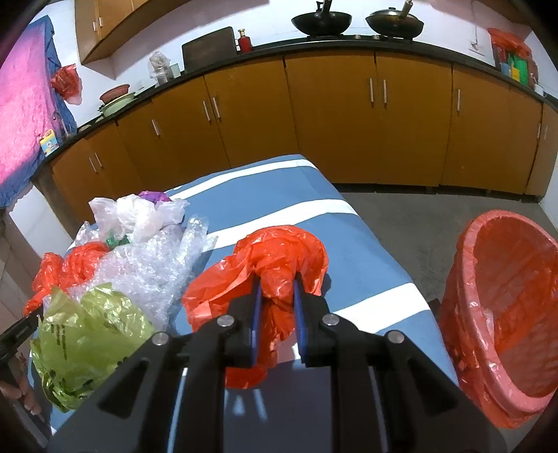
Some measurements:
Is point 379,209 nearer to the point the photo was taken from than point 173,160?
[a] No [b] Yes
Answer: [b] Yes
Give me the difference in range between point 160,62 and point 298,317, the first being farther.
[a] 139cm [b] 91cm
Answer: [b] 91cm
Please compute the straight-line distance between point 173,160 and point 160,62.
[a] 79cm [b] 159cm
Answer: [a] 79cm
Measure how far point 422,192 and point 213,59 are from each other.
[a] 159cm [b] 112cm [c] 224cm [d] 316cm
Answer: [a] 159cm
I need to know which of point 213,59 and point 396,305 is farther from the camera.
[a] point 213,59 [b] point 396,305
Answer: [a] point 213,59
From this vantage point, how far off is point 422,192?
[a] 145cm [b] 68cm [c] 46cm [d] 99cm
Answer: [d] 99cm
